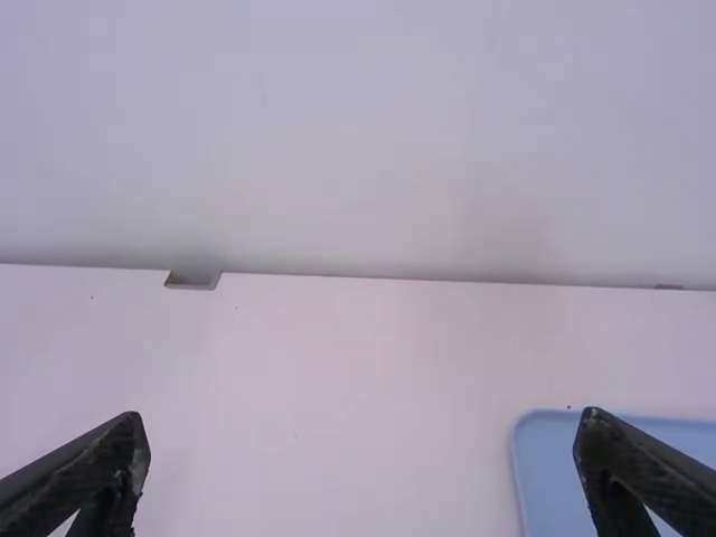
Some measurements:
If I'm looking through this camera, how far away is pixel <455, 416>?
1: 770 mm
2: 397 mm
2

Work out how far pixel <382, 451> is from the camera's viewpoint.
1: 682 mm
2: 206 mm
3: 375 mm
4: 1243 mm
3

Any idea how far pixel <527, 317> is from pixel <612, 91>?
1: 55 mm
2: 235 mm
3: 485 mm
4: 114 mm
2

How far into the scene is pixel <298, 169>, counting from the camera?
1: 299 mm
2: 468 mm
2

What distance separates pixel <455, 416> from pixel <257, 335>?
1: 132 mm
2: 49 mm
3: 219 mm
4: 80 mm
3

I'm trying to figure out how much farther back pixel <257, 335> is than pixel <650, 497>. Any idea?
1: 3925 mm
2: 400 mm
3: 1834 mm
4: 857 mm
2

